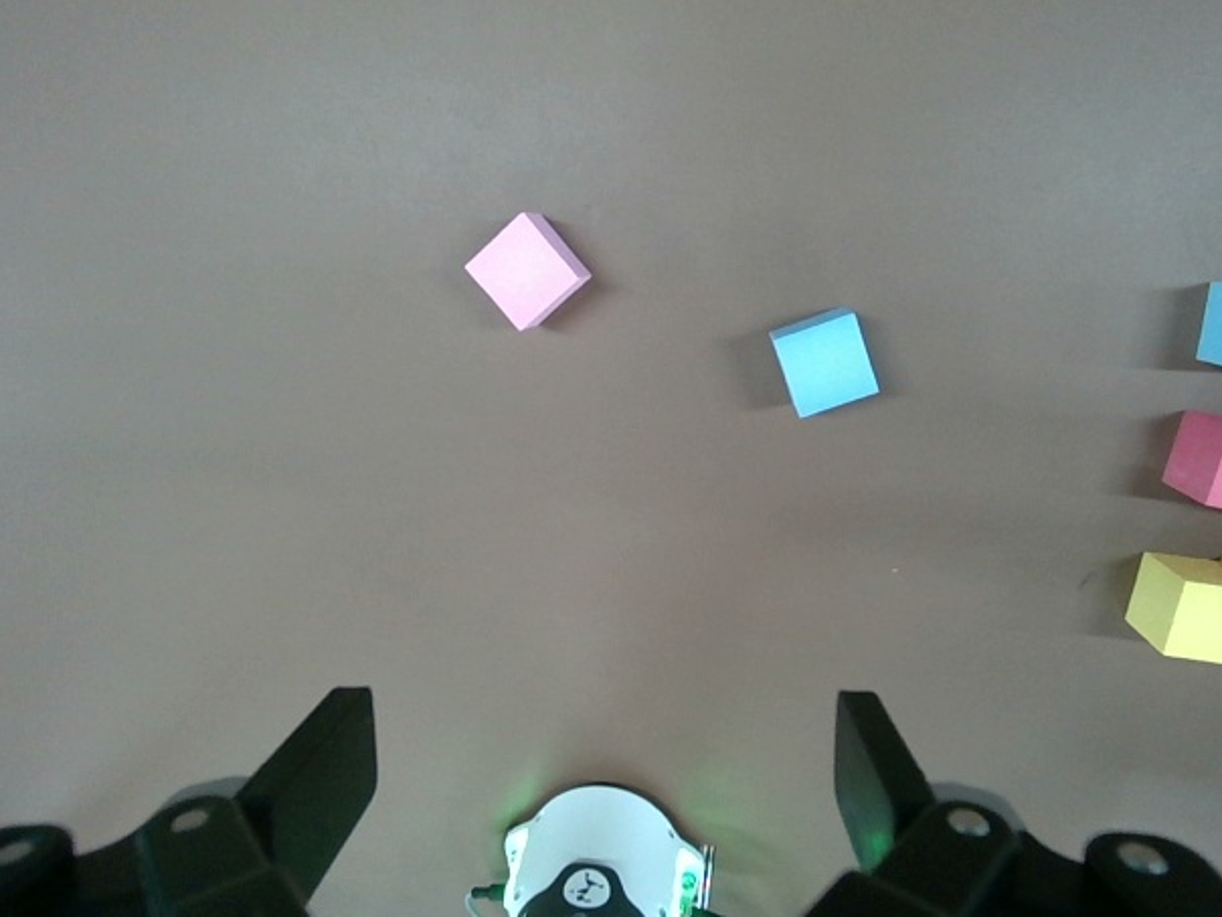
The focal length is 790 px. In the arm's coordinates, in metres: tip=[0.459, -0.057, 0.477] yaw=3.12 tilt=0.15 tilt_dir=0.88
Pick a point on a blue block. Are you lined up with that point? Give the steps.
Blue block: at (820, 351)
Going straight down, the gripper lands at: (695, 395)
Error right in the image ≈ 0.091 m
Error up in the image ≈ 0.042 m
Image right, in the arm's axes = (cos(yaw), sin(yaw)) = (cos(3.12), sin(3.12)) = (-1.000, 0.022)
Image up, in the arm's axes = (-sin(yaw), cos(yaw)) = (-0.022, -1.000)
Move = error right × image right + error up × image up = 0.091 × (-1.000, 0.022) + 0.042 × (-0.022, -1.000) = (-0.092, -0.040) m
Target = tip + move = (0.459, -0.057) + (-0.092, -0.040) = (0.367, -0.097) m
Length of the move = √((-0.092)² + (-0.040)²) = 0.100 m
Lined up (within 0.02 m)? 0.100 ≥ 0.02, so no
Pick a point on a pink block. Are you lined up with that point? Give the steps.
Pink block: at (529, 270)
Going straight down, the gripper lands at: (695, 395)
Error right in the image ≈ -0.117 m
Error up in the image ≈ 0.101 m
Image right, in the arm's axes = (cos(yaw), sin(yaw)) = (cos(3.12), sin(3.12)) = (-1.000, 0.022)
Image up, in the arm's axes = (-sin(yaw), cos(yaw)) = (-0.022, -1.000)
Move = error right × image right + error up × image up = -0.117 × (-1.000, 0.022) + 0.101 × (-0.022, -1.000) = (0.115, -0.104) m
Target = tip + move = (0.459, -0.057) + (0.115, -0.104) = (0.574, -0.161) m
Length of the move = √(0.115² + (-0.104)²) = 0.155 m
Lined up (within 0.02 m)? 0.155 ≥ 0.02, so no
